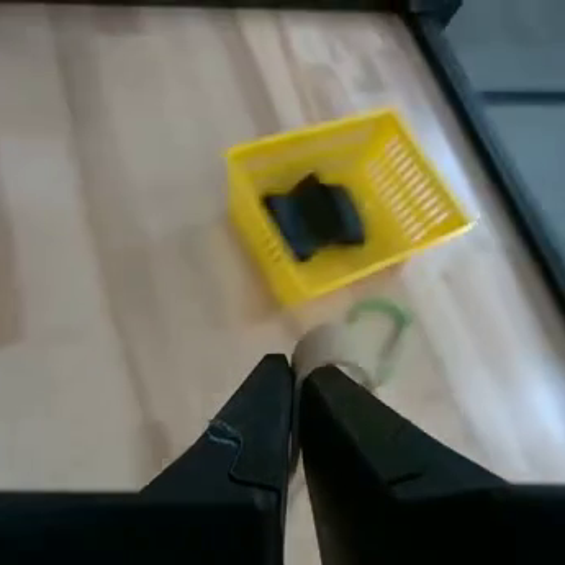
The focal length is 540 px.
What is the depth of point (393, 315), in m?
0.396
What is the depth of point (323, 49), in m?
0.495
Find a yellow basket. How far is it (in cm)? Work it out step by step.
Pixel: (361, 153)
Opposite edges: (310, 126), (372, 270)
Size in pixels = √((372 - 310)² + (270 - 126)²) = 157 px
Physical size ≈ 11.6 cm
Distance = focal length · physical size / size in pixels = 540 · 11.6 / 157 = 39.9 cm
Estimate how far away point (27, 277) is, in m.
0.330
